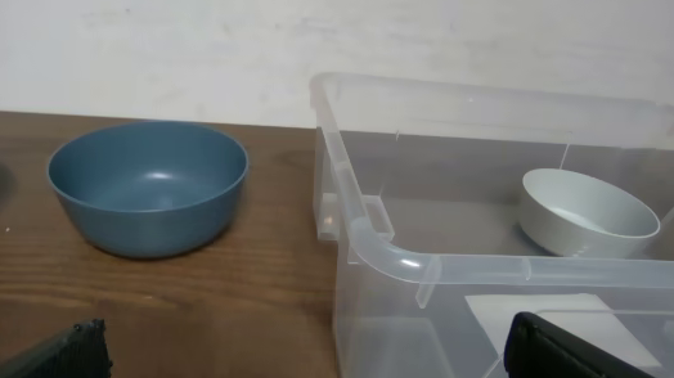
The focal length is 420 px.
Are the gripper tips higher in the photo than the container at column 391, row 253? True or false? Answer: false
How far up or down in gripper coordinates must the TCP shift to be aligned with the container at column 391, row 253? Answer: down: 3.2 centimeters
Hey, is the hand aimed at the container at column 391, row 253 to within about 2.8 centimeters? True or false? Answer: false
